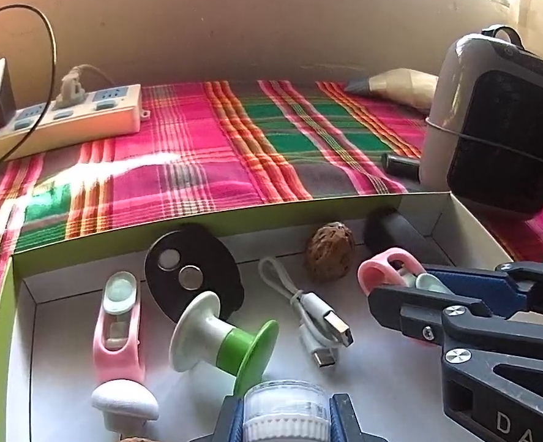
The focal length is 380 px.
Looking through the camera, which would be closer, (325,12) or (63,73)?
(63,73)

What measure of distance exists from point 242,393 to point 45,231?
16.6 cm

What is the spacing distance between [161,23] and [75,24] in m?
0.11

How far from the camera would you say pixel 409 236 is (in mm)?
181

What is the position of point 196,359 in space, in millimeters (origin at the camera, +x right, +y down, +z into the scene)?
(-28, 50, 130)

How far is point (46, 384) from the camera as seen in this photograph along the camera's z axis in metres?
0.13

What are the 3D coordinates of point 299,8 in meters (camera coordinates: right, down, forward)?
(0.035, -0.298, 0.464)

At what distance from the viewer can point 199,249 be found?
0.16 meters

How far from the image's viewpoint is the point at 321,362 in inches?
5.70

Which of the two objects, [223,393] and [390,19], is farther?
[390,19]

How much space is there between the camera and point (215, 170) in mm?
264

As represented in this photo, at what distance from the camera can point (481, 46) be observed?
196 millimetres

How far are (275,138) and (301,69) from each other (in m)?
0.25

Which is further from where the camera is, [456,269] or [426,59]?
[426,59]

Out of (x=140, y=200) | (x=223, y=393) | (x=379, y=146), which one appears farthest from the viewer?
(x=379, y=146)

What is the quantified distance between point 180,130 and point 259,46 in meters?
0.24

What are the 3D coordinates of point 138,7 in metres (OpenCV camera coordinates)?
(-0.169, -0.287, 0.415)

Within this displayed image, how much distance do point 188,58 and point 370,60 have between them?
10.26 inches

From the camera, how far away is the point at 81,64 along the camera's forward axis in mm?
430

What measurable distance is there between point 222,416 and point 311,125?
299 millimetres

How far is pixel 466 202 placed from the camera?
247 mm

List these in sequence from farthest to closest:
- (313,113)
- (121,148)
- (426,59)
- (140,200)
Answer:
(426,59) → (313,113) → (121,148) → (140,200)

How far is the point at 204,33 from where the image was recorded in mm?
458
